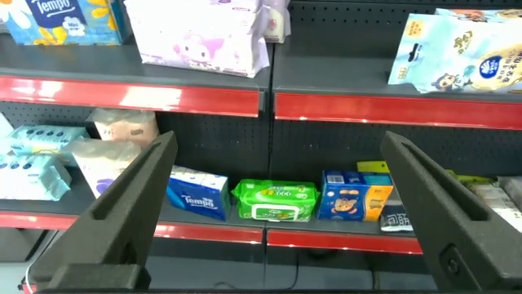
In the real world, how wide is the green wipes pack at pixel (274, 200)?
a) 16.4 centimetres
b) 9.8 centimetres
b) 9.8 centimetres
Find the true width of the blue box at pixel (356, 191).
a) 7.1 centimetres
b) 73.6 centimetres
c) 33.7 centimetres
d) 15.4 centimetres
d) 15.4 centimetres
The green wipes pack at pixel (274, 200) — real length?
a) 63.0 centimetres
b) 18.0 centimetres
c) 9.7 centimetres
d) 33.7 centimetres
b) 18.0 centimetres
